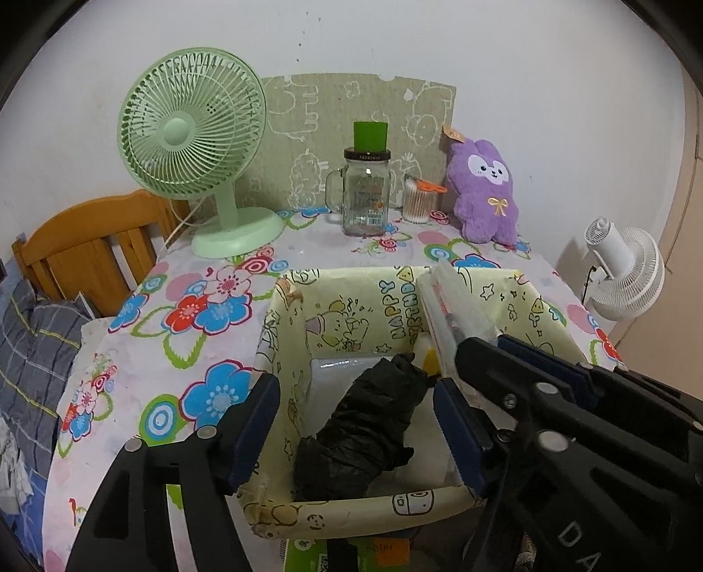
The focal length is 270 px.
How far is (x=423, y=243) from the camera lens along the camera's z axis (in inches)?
17.08

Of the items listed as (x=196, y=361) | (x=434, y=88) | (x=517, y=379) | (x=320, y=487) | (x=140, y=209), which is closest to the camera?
(x=517, y=379)

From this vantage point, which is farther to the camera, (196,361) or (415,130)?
(415,130)

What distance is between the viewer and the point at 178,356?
0.785ft

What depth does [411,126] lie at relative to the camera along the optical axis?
1.513 ft

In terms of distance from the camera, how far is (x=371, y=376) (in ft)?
0.52

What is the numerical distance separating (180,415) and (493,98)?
2.332ft

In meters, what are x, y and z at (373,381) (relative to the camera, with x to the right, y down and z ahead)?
(0.013, 0.057, 0.155)

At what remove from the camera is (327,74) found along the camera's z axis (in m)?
0.39

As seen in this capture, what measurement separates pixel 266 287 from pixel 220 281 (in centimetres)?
7.4

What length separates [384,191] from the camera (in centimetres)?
41.4

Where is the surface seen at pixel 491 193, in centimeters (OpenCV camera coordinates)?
(24.7, -16.9, 42.0)

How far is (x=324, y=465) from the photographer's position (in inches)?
4.30

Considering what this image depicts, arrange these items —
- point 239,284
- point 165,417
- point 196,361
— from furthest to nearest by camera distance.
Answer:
point 239,284 > point 196,361 > point 165,417

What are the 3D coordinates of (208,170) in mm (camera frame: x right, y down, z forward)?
(-181, -151, 293)

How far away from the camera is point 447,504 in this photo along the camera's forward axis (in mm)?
76

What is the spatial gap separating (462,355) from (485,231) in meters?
0.40

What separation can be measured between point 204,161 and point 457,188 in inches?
16.47

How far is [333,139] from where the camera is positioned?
1.552 ft

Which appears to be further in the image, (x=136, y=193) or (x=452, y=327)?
(x=136, y=193)

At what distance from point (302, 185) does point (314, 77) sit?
0.23 m

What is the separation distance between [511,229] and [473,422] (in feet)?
1.54
